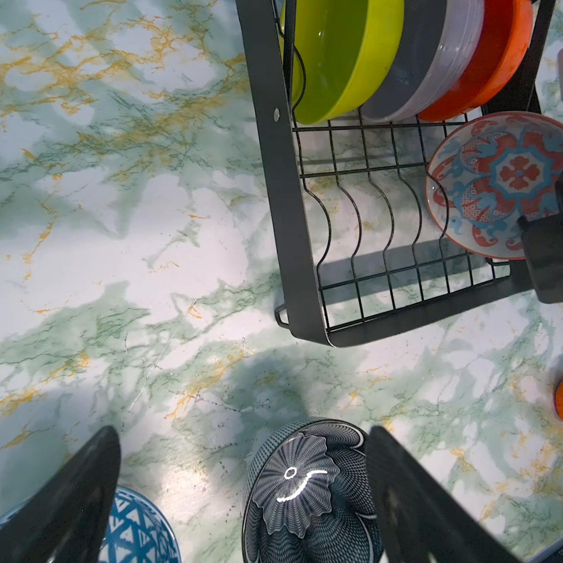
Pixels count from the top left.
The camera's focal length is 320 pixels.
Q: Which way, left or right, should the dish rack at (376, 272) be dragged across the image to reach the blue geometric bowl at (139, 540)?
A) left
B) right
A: A)
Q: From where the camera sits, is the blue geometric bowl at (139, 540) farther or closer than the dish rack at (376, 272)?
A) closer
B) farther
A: A)
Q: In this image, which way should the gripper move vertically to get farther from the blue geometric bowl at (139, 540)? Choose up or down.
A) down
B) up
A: B)
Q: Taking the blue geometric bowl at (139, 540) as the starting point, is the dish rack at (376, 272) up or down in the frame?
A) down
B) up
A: B)
